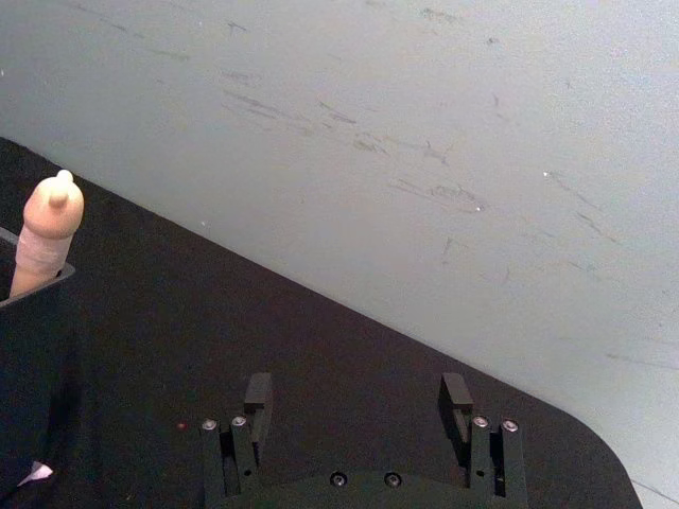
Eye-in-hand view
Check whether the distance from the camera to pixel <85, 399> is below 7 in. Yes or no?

no

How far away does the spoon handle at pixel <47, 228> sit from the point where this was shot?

Its depth is about 5.6 in.

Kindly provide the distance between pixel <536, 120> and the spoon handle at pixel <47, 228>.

Approximately 13.8 in.

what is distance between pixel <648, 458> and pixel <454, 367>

My estimate is 8.6 in.

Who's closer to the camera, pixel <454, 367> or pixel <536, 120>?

Pixel <536, 120>, by the look of it.

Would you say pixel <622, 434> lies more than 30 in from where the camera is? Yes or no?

no

